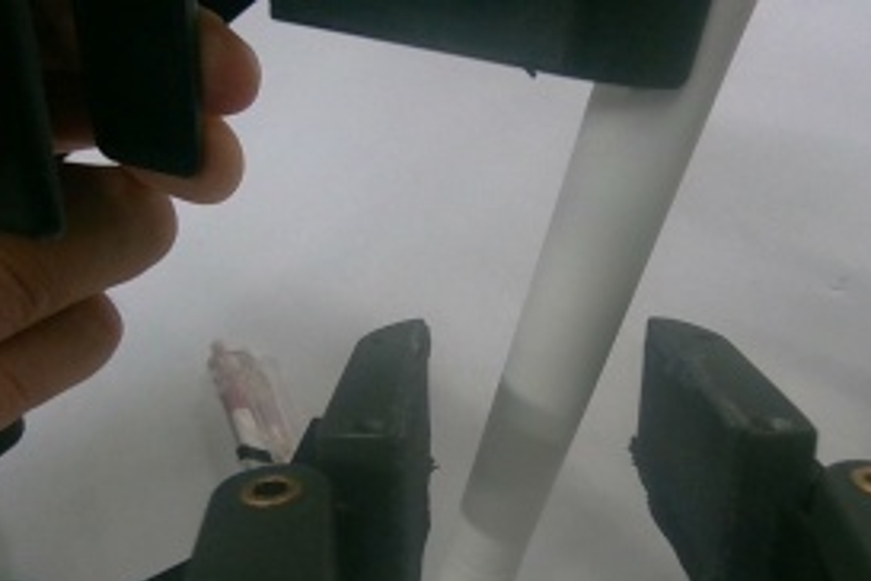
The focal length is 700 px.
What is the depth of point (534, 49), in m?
0.062
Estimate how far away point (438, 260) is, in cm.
22.0
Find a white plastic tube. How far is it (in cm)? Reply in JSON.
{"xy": [639, 132], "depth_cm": 7.1}
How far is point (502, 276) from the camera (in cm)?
20.5
